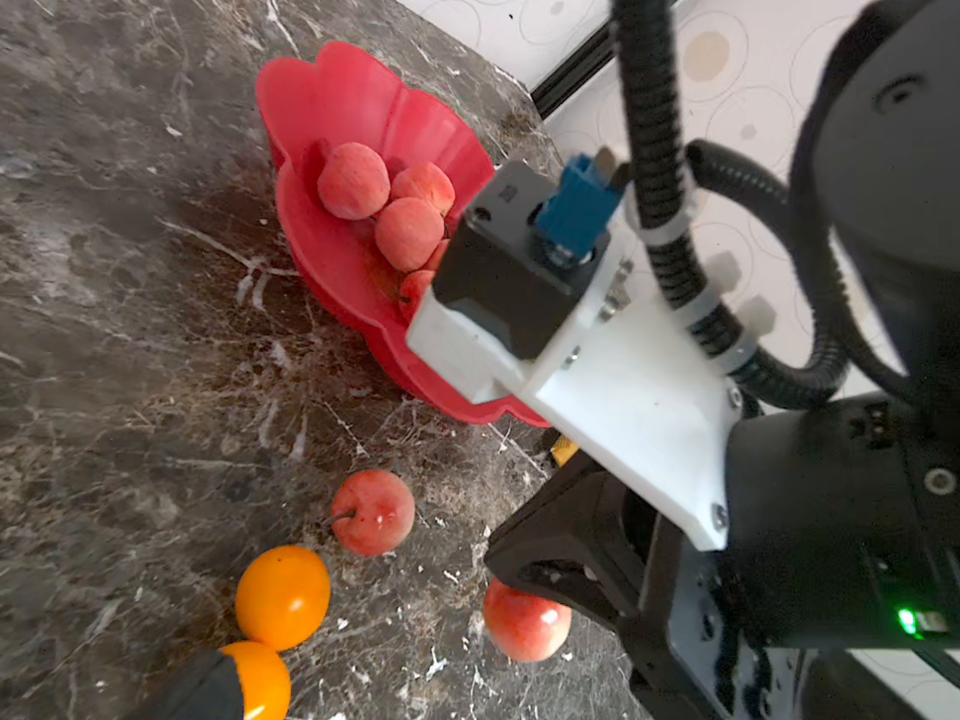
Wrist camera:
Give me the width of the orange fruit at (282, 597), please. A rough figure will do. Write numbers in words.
Three centimetres.
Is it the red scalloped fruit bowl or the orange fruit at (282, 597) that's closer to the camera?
The orange fruit.
